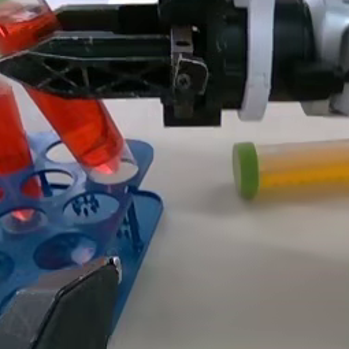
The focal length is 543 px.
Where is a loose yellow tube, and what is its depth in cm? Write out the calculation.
Position in the image: (321, 166)
Opposite edges: (319, 141), (320, 193)
Size in pixels = √((320 − 319)² + (193 − 141)²) = 52 px
Physical size ≈ 3.5 cm
Depth = focal length × physical size ÷ size in pixels = 543 × 3.5 ÷ 52 = 36.5 cm
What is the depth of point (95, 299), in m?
0.089
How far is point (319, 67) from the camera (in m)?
0.245
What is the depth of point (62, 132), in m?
0.280
